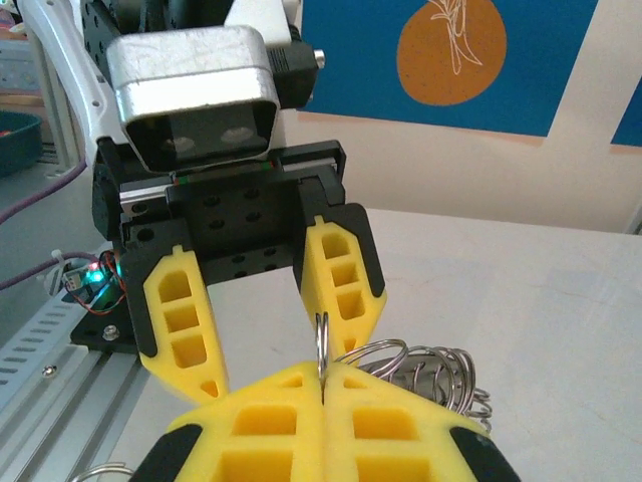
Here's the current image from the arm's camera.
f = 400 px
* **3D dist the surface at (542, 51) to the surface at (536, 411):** 52 cm
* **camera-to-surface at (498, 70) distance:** 60 cm
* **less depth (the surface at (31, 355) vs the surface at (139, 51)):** the surface at (139, 51)
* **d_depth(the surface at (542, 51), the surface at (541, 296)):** 11 cm
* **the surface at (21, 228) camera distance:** 49 cm
